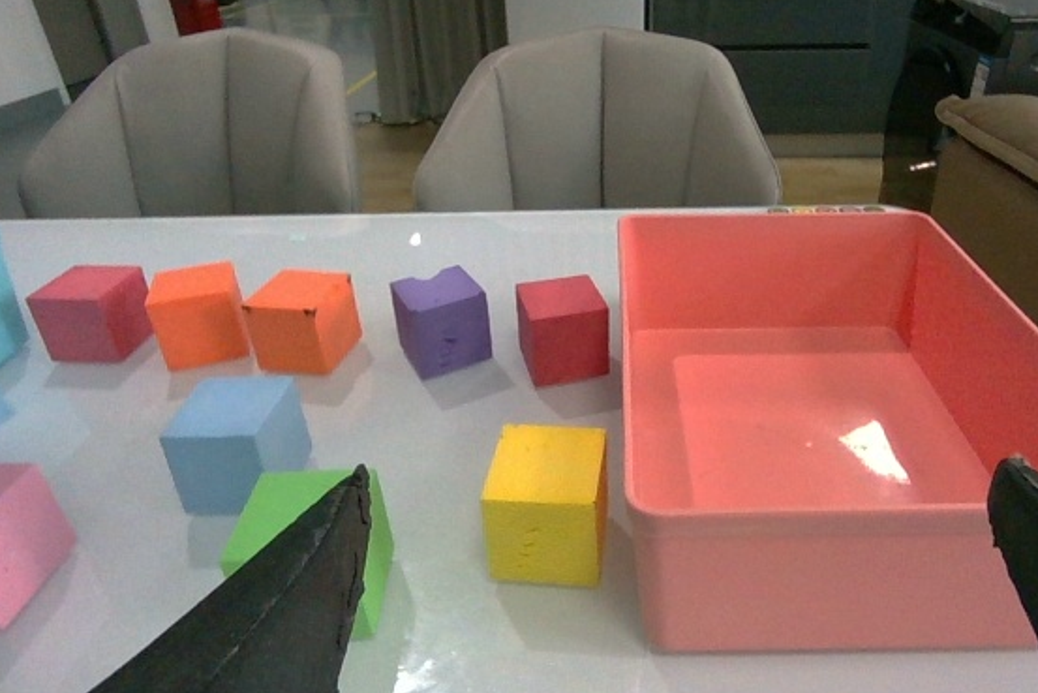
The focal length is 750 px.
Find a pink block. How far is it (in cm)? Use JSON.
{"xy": [30, 534], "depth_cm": 40.3}
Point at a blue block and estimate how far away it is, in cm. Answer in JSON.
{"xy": [239, 429], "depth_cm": 43.2}
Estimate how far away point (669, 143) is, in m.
1.057
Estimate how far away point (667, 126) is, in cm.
105.4
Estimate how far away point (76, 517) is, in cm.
46.1
